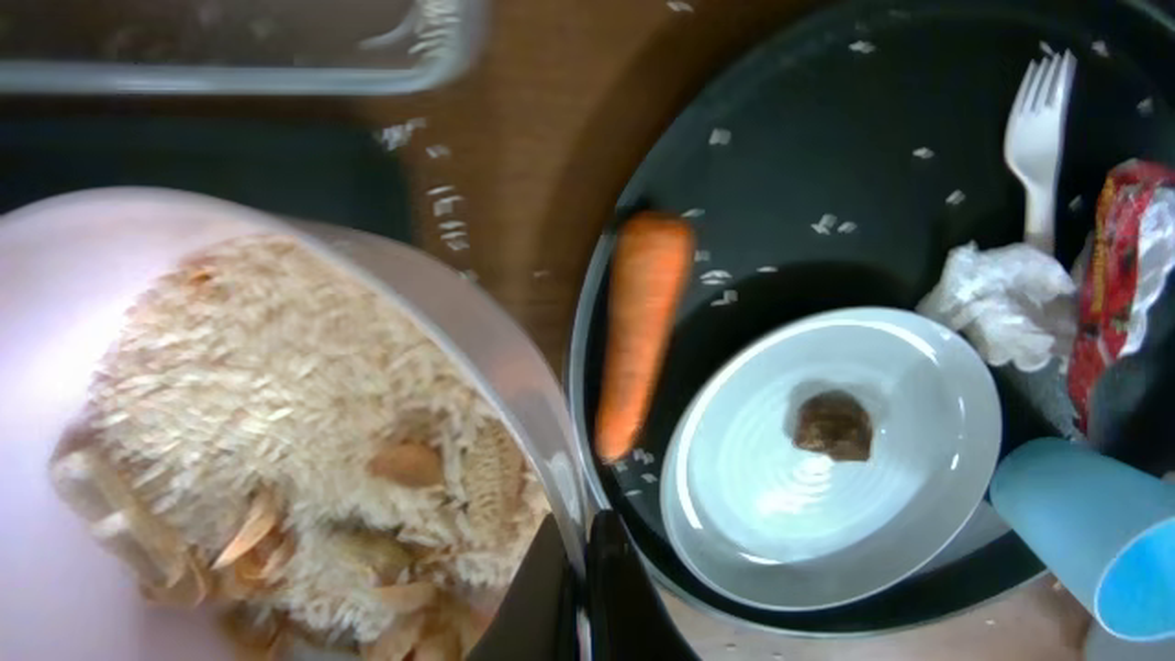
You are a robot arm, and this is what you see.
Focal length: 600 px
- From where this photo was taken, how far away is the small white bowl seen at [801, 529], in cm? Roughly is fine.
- 35 cm.
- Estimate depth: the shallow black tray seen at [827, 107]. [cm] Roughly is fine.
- 27 cm.
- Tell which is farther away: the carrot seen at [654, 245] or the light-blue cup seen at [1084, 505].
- The light-blue cup.
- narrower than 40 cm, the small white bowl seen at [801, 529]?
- Yes.
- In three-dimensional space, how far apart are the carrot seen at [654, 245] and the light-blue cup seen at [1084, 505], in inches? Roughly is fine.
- 10 in.
